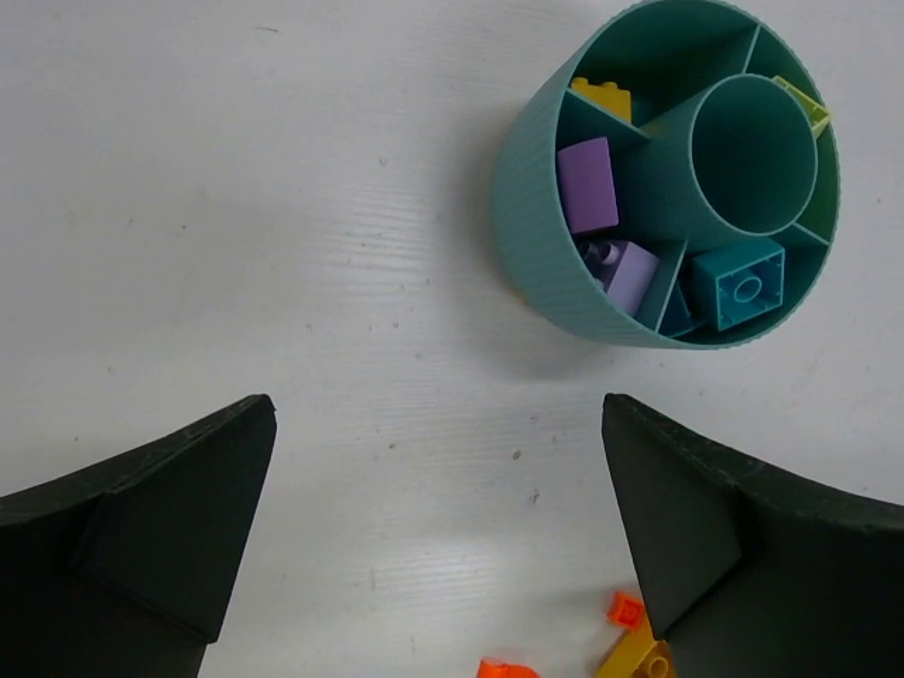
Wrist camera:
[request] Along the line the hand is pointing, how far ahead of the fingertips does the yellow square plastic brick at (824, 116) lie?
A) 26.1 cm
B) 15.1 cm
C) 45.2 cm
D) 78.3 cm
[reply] B) 15.1 cm
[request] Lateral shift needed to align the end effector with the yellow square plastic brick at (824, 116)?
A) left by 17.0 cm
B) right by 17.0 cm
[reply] B) right by 17.0 cm
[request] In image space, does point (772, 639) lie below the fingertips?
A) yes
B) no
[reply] A) yes
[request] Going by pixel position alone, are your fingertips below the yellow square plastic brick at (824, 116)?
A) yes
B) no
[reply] A) yes
